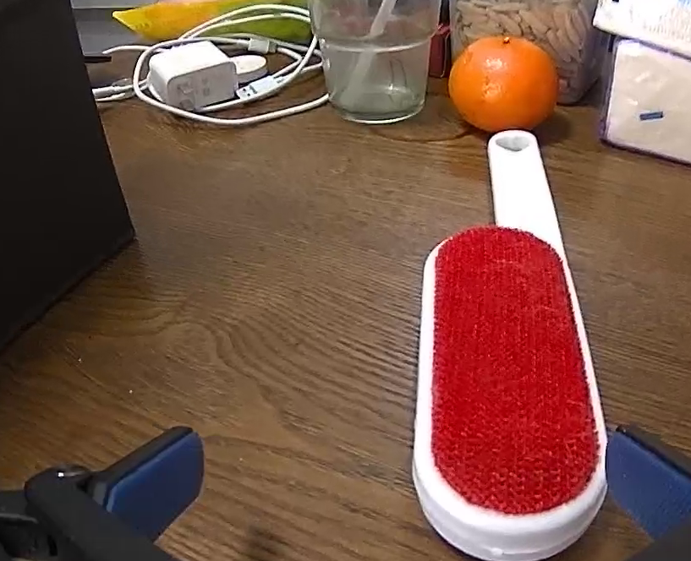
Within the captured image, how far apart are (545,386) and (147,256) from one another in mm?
197

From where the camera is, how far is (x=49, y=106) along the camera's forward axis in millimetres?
237

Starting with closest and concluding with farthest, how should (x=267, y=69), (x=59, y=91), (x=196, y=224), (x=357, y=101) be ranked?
(x=59, y=91) < (x=196, y=224) < (x=357, y=101) < (x=267, y=69)

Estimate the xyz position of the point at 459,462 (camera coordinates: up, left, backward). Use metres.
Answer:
(-0.048, -0.030, -0.161)

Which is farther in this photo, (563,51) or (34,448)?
(563,51)

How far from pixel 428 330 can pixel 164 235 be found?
16.1cm

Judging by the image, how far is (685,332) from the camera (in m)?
0.228

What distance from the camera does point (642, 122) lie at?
0.330 meters

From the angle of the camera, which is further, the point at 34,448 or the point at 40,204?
the point at 40,204

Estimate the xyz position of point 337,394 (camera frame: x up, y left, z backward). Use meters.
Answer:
(-0.040, 0.003, -0.220)

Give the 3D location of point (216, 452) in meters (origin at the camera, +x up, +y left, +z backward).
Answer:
(-0.057, 0.043, -0.203)

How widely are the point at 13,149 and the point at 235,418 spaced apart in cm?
14.0

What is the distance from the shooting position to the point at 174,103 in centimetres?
40.7

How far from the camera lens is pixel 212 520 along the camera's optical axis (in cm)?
18.2

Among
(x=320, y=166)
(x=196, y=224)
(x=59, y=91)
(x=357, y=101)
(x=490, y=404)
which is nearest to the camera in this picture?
(x=490, y=404)

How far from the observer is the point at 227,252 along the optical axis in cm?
29.1

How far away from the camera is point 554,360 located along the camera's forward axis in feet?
0.606

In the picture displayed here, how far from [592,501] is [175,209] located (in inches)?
9.88

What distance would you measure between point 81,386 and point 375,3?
256 mm

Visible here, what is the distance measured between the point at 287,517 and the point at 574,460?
86mm

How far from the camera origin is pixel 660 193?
12.20 inches

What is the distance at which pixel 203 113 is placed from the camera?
41.8 cm

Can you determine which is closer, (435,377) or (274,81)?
(435,377)
